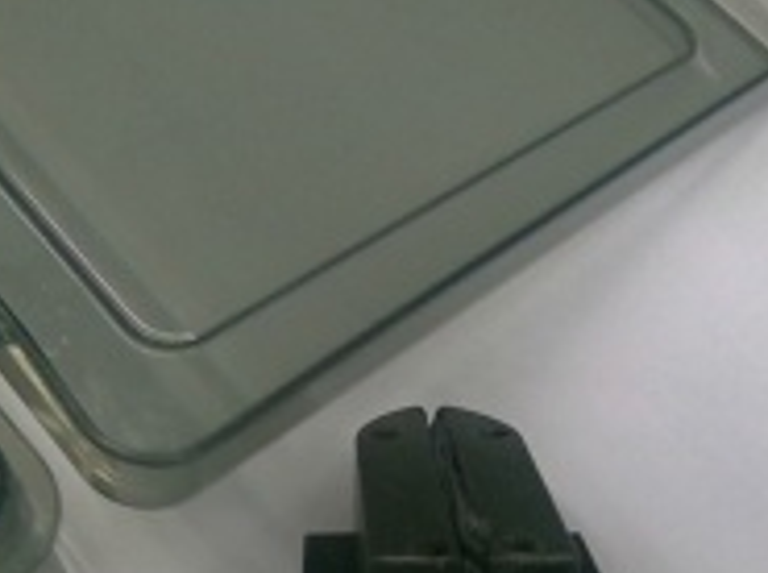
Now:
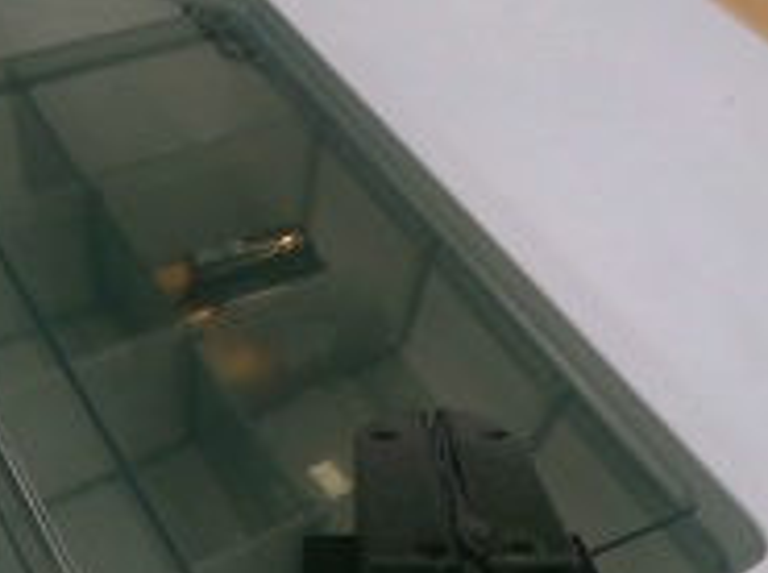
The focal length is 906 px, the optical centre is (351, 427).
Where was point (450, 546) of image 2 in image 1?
on the gripper
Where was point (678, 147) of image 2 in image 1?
out of view
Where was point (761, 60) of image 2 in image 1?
out of view
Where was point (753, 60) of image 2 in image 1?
out of view
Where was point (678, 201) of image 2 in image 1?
out of view
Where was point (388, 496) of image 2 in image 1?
on the gripper
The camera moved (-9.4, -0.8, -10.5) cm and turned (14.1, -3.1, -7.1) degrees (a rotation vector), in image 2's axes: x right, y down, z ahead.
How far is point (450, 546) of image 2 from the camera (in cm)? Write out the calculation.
Match in image 1: it moves with the camera, so can't triangulate
Depth by eye ≈ 8.2 cm
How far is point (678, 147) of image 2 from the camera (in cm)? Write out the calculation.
Match in image 1: out of view, so can't triangulate
Depth by eye ≈ 31.2 cm
